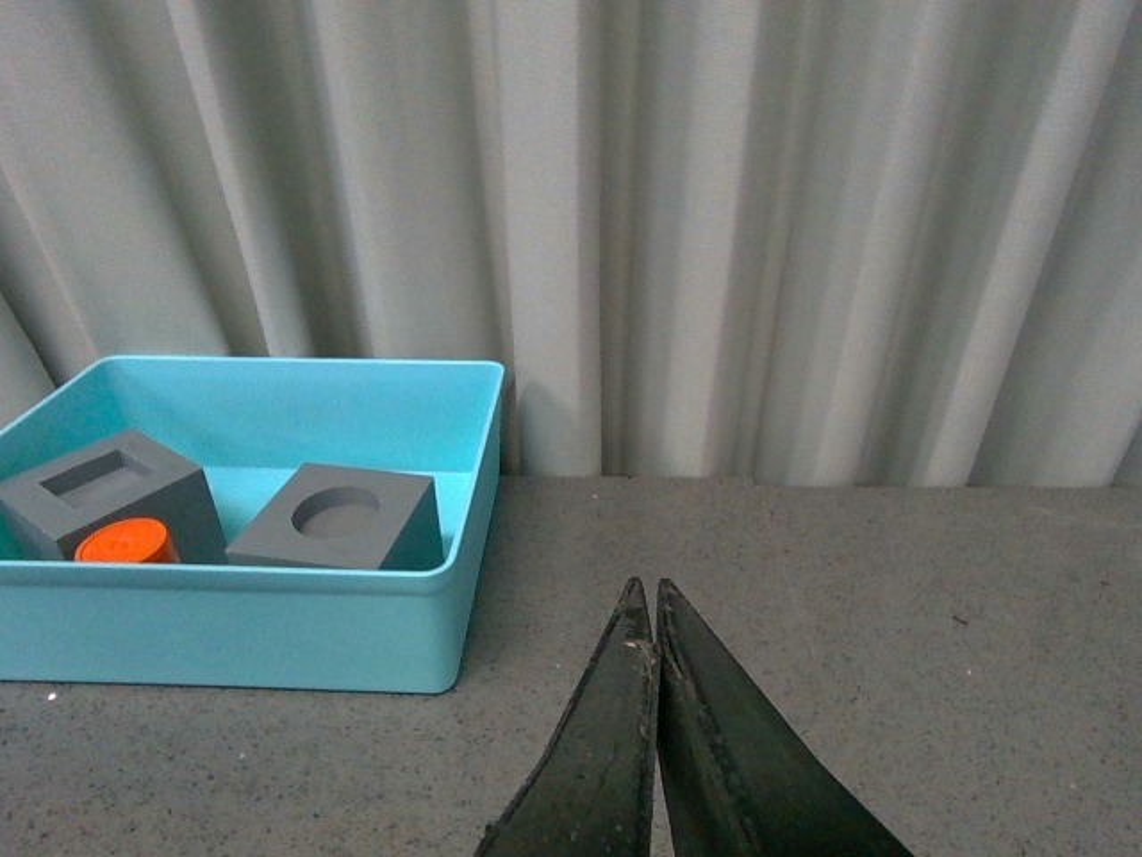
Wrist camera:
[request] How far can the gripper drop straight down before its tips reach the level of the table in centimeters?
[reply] I'd estimate 26.5 cm.
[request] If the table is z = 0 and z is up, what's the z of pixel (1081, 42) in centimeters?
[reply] It's 32.3 cm up.
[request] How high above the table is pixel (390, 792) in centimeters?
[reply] Its height is 0.0 cm.
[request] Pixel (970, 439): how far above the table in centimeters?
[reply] It's 3.7 cm up.
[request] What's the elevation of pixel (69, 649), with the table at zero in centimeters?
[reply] Its height is 3.3 cm.
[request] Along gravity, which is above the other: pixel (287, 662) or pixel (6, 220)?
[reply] It's pixel (6, 220).
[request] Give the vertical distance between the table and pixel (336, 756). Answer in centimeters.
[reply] It's 0.0 cm up.
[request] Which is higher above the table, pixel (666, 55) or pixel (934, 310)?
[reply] It's pixel (666, 55).
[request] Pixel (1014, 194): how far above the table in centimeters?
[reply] Its height is 23.3 cm.
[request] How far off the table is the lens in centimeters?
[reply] The camera is at 33.6 cm.
